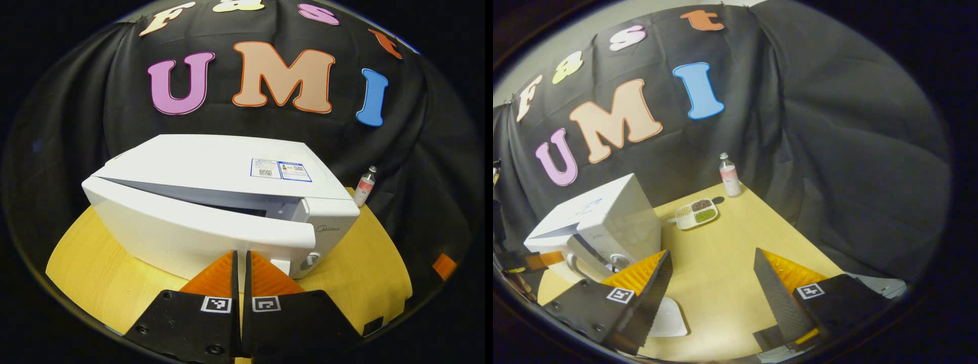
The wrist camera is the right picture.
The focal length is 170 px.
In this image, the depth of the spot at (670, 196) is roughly 688 mm.
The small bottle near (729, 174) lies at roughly 571 mm from the camera.
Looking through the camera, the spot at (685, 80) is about 519 mm away.
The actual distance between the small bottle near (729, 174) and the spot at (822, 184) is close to 483 mm.
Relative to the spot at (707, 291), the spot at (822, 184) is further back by 448 mm.
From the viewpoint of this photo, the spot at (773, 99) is 670 mm away.
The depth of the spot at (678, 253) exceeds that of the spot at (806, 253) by 85 mm.
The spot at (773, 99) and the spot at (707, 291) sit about 858 mm from each other.
